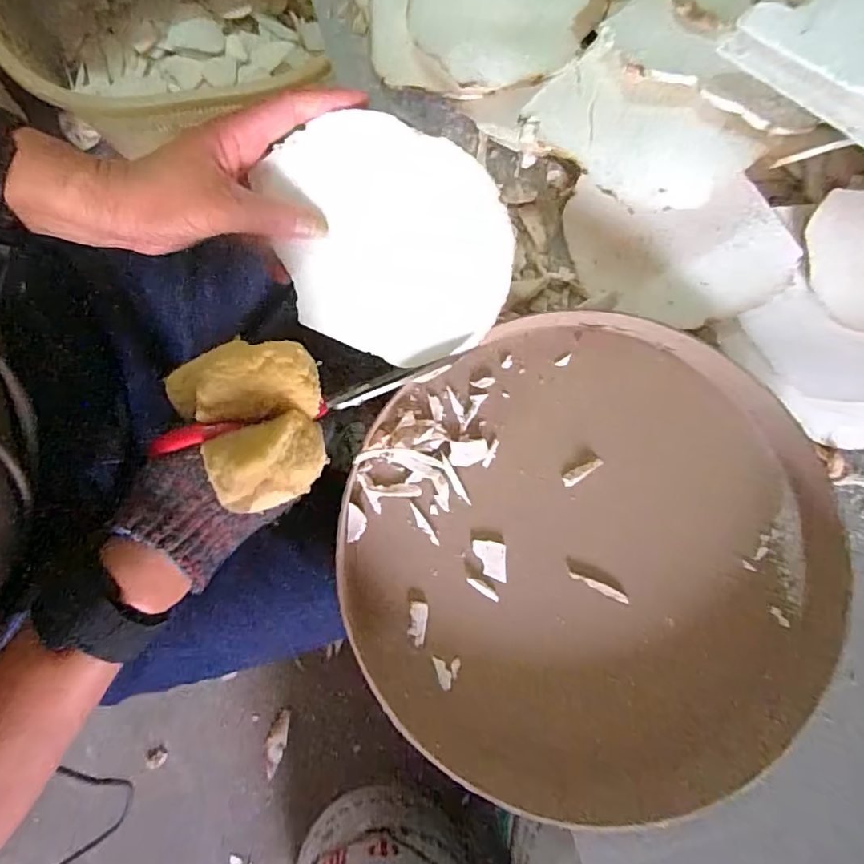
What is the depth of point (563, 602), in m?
0.349
